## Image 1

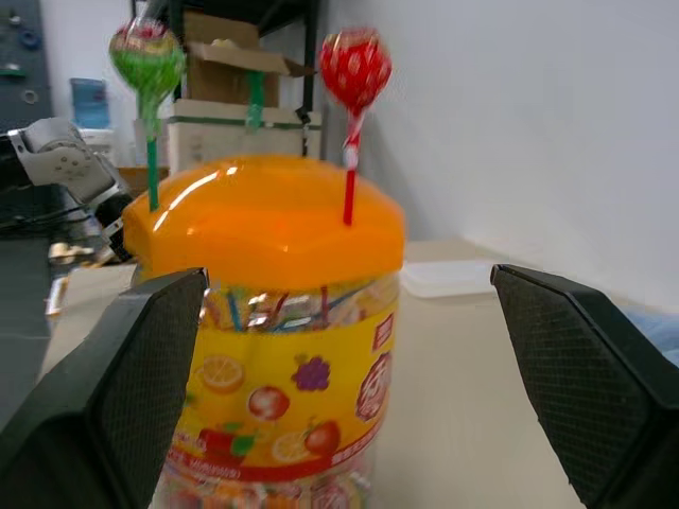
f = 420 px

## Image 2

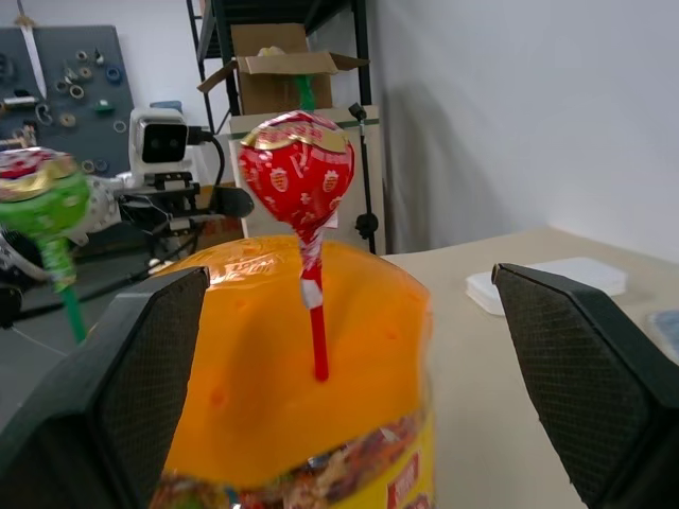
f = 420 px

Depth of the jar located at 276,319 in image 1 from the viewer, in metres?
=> 0.169m
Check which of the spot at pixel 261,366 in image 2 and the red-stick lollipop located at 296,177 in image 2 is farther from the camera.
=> the spot at pixel 261,366 in image 2
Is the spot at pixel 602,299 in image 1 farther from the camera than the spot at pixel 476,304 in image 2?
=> no
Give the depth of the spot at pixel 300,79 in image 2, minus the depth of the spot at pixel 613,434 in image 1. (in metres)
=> 0.971m
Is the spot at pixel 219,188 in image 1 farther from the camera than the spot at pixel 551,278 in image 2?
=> yes
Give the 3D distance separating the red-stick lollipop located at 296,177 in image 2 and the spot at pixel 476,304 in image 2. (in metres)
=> 0.532m
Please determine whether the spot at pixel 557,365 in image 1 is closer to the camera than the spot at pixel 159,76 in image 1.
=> yes
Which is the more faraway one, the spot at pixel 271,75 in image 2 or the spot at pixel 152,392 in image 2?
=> the spot at pixel 271,75 in image 2
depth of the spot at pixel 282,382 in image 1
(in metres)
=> 0.176m
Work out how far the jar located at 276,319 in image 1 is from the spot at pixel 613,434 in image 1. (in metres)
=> 0.125m
